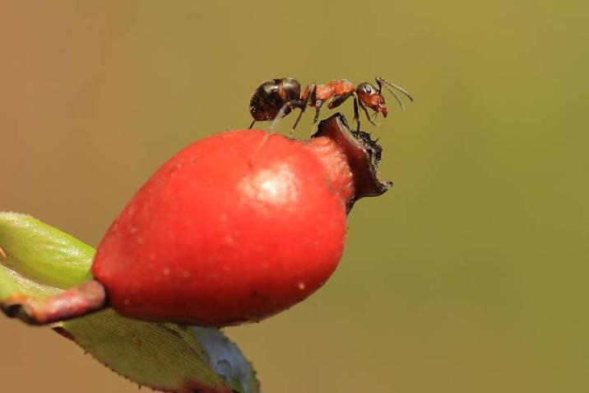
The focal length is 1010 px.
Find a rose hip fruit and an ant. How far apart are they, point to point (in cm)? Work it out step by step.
Rose hip fruit: at (227, 229), depth: about 4.3 cm
Ant: at (317, 96), depth: about 6.4 cm
Offset across the image: about 0.9 cm
Depth offset = 6.4 - 4.3 = 2.1 cm
Distance = sqrt(offset across the image^2 + depth offset^2) = sqrt(0.9^2 + 2.1^2) = 2.3 cm
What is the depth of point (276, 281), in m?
0.044
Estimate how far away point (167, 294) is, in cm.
4.4
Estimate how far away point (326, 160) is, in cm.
4.8
